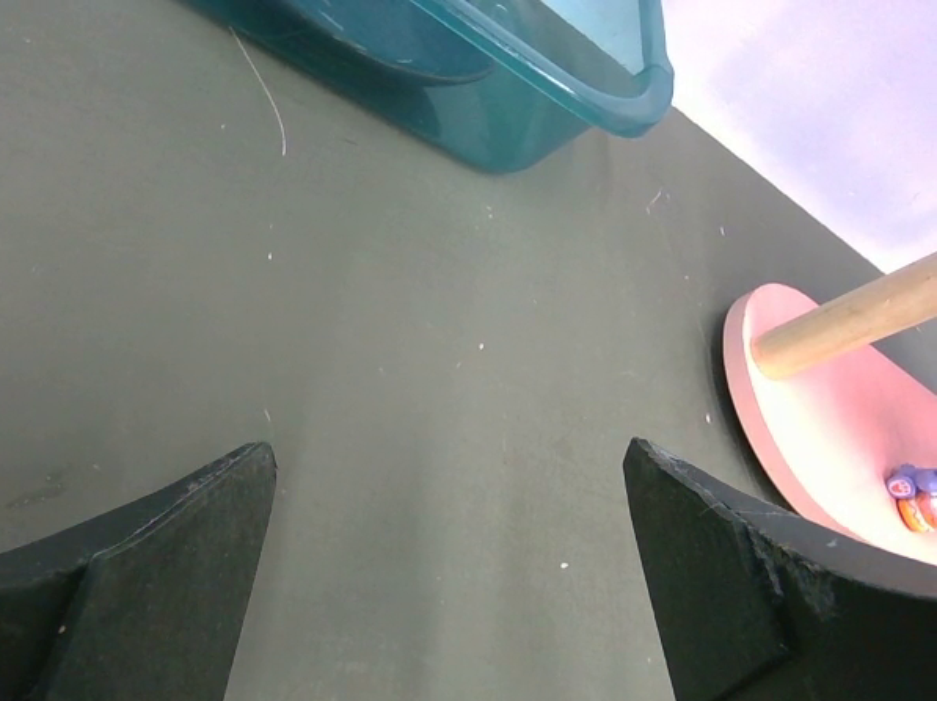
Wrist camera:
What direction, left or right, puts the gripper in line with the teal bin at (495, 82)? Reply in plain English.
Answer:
For the teal bin, it's right.
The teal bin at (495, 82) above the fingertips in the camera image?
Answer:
Yes.
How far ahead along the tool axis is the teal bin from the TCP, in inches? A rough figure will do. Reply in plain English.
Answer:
Approximately 8 inches.
